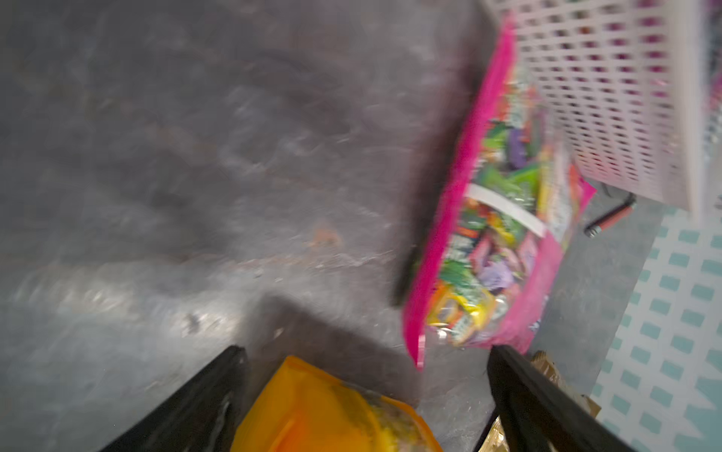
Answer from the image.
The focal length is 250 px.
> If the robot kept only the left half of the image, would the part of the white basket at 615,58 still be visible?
No.
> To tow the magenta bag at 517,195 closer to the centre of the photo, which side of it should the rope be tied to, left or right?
Left.
